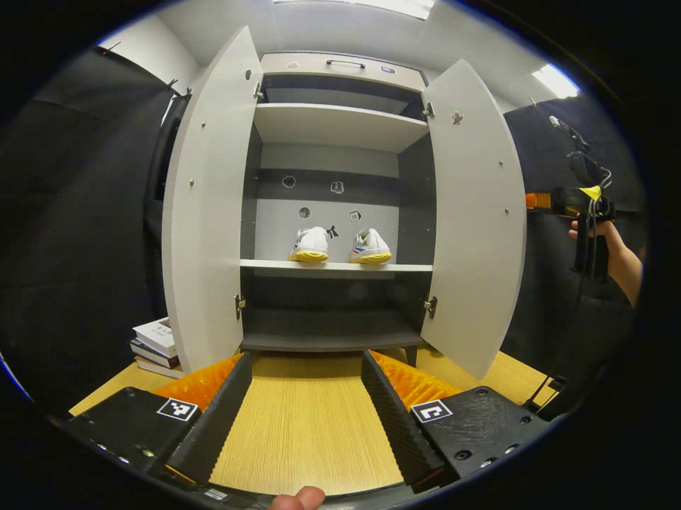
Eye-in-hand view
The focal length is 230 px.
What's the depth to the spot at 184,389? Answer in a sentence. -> By my estimate, the spot at 184,389 is 75 mm from the camera.
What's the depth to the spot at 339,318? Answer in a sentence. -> By my estimate, the spot at 339,318 is 683 mm from the camera.
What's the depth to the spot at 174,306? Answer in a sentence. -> By my estimate, the spot at 174,306 is 219 mm from the camera.
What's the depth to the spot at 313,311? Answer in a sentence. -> By my estimate, the spot at 313,311 is 725 mm from the camera.
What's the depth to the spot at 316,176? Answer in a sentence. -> By my estimate, the spot at 316,176 is 750 mm from the camera.
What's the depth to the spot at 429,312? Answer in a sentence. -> By my estimate, the spot at 429,312 is 534 mm from the camera.
